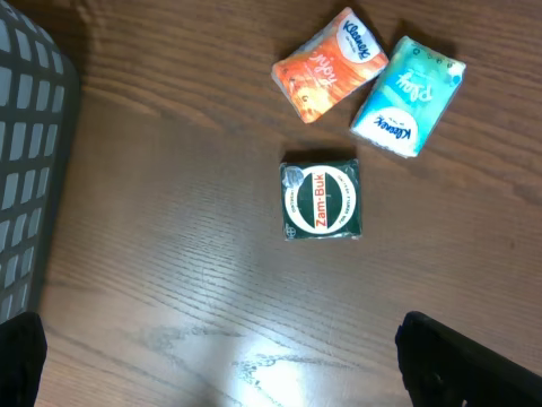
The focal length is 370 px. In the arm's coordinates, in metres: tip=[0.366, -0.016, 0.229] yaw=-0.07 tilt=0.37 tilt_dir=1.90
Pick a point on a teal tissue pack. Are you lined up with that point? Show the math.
Teal tissue pack: pixel (421, 78)
Spot straight below the gripper: (257, 209)
Offset right in the picture ≈ 0.119 m
Offset up in the picture ≈ 0.104 m
Picture right, in the arm's axes = (cos(yaw), sin(yaw)) = (cos(-0.07), sin(-0.07)) = (0.998, -0.070)
Picture up, in the arm's axes = (-sin(yaw), cos(yaw)) = (0.070, 0.998)
Move = offset right × picture right + offset up × picture up = 0.119 × (0.998, -0.070) + 0.104 × (0.070, 0.998) = (0.126, 0.095) m
Goal = tip + move = (0.366, -0.016) + (0.126, 0.095) = (0.492, 0.079) m
Length of the move = √(0.126² + 0.095²) = 0.158 m
Lined up (within 0.02 m)? 0.158 ≥ 0.02, so no
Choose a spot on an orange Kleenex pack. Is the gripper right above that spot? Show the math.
Orange Kleenex pack: pixel (341, 58)
Spot straight below the gripper: (257, 209)
Offset right in the picture ≈ 0.062 m
Offset up in the picture ≈ 0.120 m
Picture right, in the arm's axes = (cos(yaw), sin(yaw)) = (cos(-0.07), sin(-0.07)) = (0.998, -0.070)
Picture up, in the arm's axes = (-sin(yaw), cos(yaw)) = (0.070, 0.998)
Move = offset right × picture right + offset up × picture up = 0.062 × (0.998, -0.070) + 0.120 × (0.070, 0.998) = (0.070, 0.115) m
Goal = tip + move = (0.366, -0.016) + (0.070, 0.115) = (0.436, 0.099) m
Length of the move = √(0.070² + 0.115²) = 0.135 m
Lined up (within 0.02 m)? 0.135 ≥ 0.02, so no
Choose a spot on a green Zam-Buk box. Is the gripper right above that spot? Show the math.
Green Zam-Buk box: pixel (321, 185)
Spot straight below the gripper: (257, 209)
Offset right in the picture ≈ 0.052 m
Offset up in the picture ≈ 0.025 m
Picture right, in the arm's axes = (cos(yaw), sin(yaw)) = (cos(-0.07), sin(-0.07)) = (0.998, -0.070)
Picture up, in the arm's axes = (-sin(yaw), cos(yaw)) = (0.070, 0.998)
Move = offset right × picture right + offset up × picture up = 0.052 × (0.998, -0.070) + 0.025 × (0.070, 0.998) = (0.054, 0.021) m
Goal = tip + move = (0.366, -0.016) + (0.054, 0.021) = (0.420, 0.005) m
Length of the move = √(0.054² + 0.021²) = 0.058 m
Lined up (within 0.02 m)? 0.058 ≥ 0.02, so no
